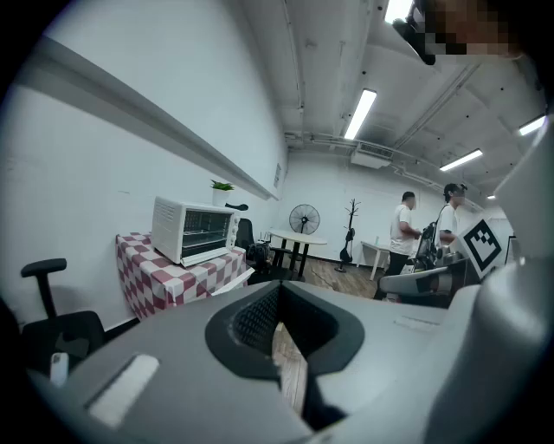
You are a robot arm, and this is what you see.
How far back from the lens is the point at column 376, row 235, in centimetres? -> about 282.4 cm
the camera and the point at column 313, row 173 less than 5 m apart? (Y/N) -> Y
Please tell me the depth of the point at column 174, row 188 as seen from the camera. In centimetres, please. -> about 81.7 cm
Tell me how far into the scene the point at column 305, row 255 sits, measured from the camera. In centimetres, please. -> about 210.5 cm
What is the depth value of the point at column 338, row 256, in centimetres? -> about 301.9 cm
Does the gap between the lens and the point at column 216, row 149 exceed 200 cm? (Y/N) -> N
